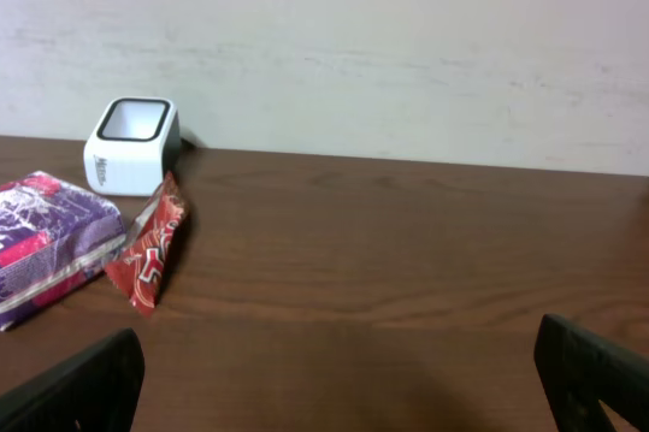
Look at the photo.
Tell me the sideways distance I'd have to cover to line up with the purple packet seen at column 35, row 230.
Left by 23.2 centimeters
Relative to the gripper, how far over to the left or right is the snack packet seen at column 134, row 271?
Left by 16.1 centimeters
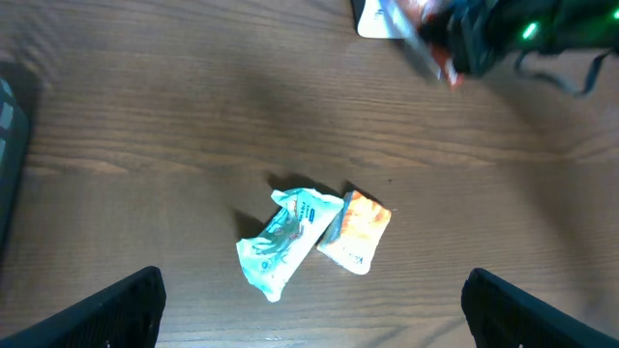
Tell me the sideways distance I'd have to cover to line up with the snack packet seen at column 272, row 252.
Left by 3.8 centimeters
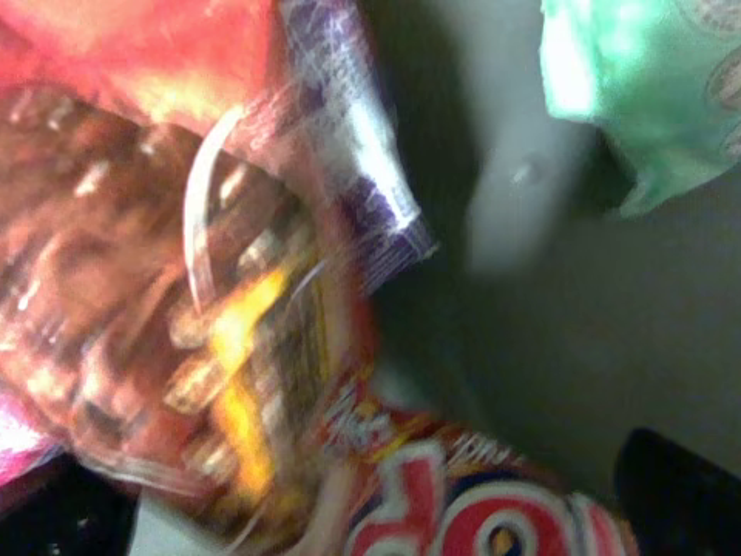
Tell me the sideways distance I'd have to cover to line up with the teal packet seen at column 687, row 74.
Right by 4.7 centimeters
